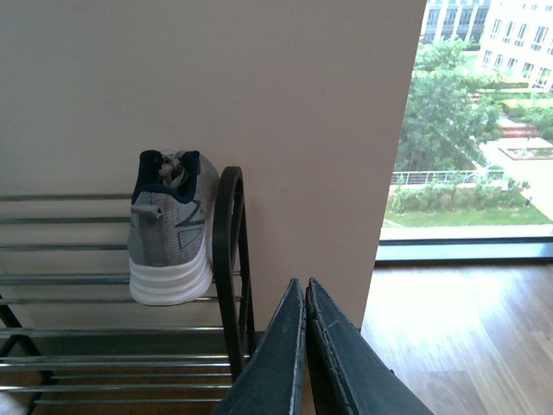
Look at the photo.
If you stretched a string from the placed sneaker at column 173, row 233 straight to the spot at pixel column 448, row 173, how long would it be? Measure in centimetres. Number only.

104.6

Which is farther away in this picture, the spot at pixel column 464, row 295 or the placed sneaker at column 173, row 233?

spot at pixel column 464, row 295

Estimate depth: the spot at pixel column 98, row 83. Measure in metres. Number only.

0.424

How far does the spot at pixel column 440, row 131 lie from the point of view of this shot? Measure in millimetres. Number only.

1014

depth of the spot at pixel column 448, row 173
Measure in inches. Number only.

43.4

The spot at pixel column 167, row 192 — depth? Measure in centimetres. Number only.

27.8

